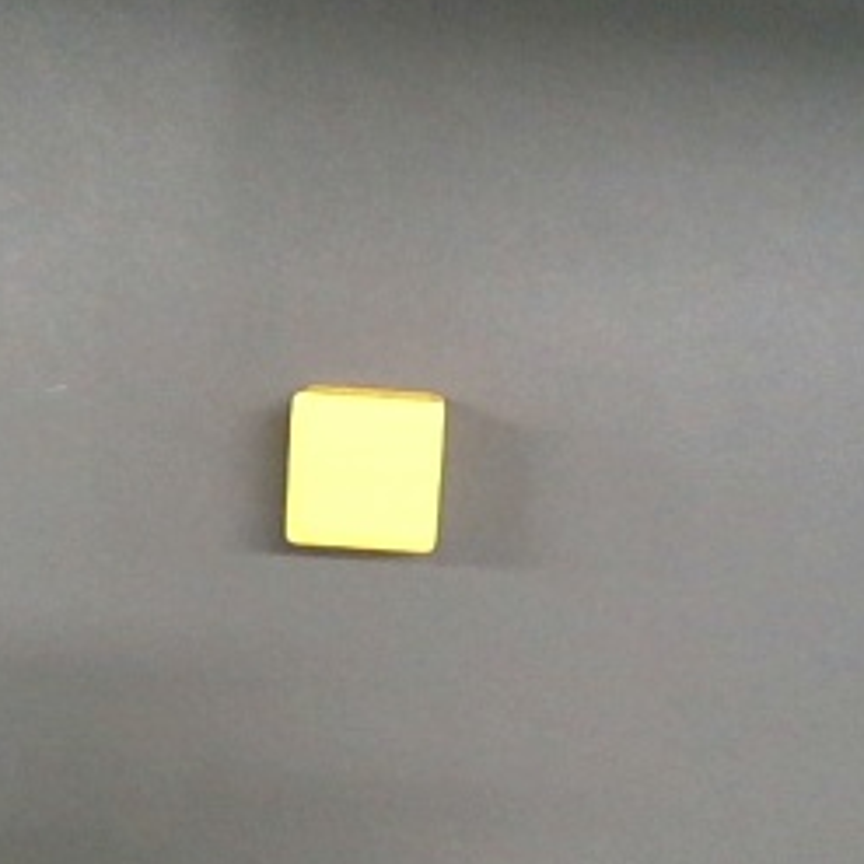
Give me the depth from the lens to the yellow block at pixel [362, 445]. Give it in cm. Around 45.3 centimetres.
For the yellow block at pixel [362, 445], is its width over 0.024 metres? Yep.
